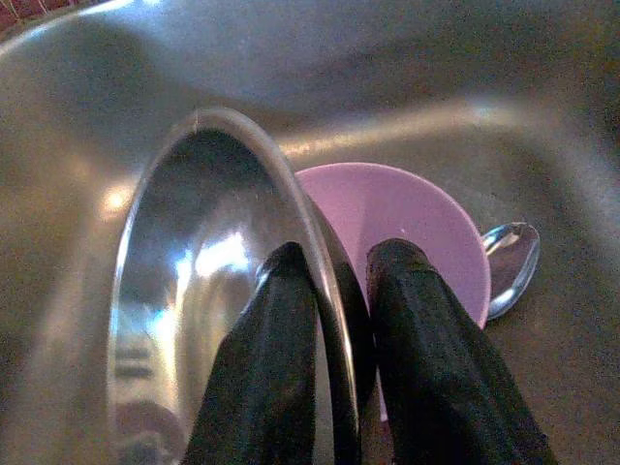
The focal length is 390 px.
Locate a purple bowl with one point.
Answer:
(407,219)

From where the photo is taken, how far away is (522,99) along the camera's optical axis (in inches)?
10.00

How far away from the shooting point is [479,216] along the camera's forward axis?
25.9 centimetres

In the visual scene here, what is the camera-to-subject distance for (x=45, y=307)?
0.882 ft

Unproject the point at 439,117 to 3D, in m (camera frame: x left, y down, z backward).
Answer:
(-0.095, -0.081, -0.283)

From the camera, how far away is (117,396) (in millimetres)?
173

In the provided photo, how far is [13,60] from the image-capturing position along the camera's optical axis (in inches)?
9.50

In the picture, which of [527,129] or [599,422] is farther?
[527,129]

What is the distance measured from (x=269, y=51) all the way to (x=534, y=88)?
0.170 metres

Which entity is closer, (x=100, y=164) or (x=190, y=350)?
(x=190, y=350)

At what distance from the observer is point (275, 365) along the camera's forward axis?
60 millimetres

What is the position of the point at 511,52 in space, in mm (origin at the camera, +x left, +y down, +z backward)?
(-125, -108, -237)

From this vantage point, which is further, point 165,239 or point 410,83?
point 410,83

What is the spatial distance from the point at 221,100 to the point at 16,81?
12.7 cm

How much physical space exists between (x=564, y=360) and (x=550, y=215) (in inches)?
3.50

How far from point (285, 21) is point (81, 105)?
0.501ft

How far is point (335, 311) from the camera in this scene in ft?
0.240

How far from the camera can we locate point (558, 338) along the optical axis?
20.9 centimetres
